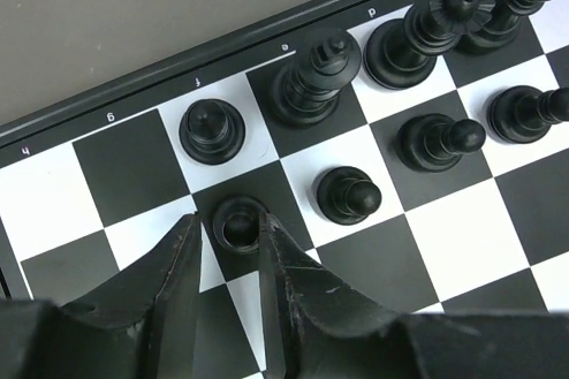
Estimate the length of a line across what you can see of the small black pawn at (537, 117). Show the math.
Real size ≈ 1.8 cm
Edge pixels: (537, 89), (537, 139)
Size in the image = 139 - 89 = 50 px
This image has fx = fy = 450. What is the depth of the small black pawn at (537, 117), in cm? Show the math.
Distance from the camera = focal length * real size / size in the image = 450 * 1.8 / 50 = 16.2 cm
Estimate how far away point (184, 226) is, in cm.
13.0
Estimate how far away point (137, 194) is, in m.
0.170
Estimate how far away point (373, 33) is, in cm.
16.0
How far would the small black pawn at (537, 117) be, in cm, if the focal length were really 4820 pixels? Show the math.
Distance from the camera = focal length * real size / size in the image = 4820 * 1.8 / 50 = 173.5 cm
